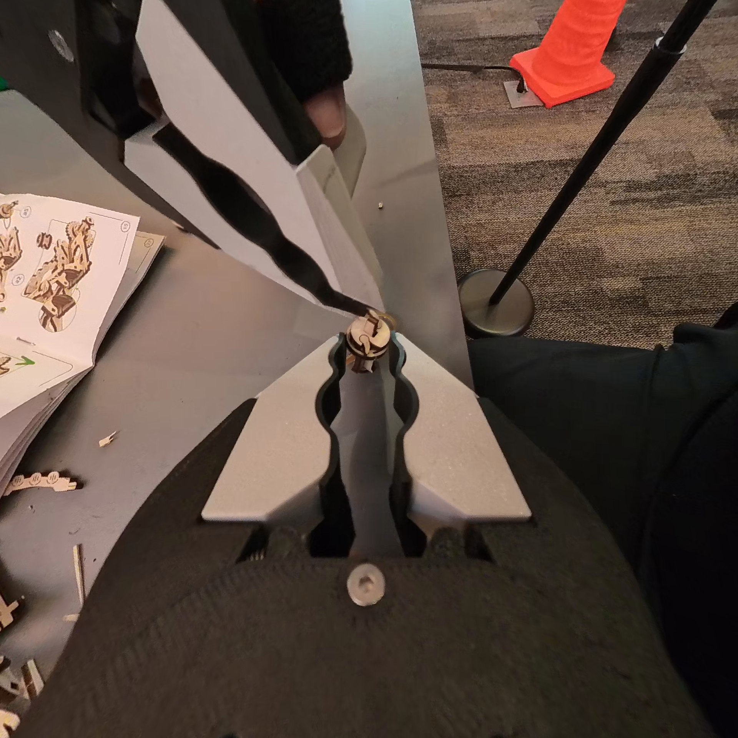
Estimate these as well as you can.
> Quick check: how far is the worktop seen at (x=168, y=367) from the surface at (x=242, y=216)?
0.103 meters or so.
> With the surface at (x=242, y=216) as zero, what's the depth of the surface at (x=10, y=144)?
It's 0.116 meters farther away.
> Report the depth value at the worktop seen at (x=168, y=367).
Its depth is about 0.173 meters.
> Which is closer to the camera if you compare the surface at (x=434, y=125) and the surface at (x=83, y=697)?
The surface at (x=83, y=697), it seems.
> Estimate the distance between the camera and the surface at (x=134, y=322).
0.182 meters.
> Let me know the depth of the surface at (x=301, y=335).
0.177 meters, roughly.
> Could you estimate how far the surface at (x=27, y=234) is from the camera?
Maybe 0.187 meters.
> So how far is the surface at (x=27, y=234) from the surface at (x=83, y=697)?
Somewhere around 0.257 meters.
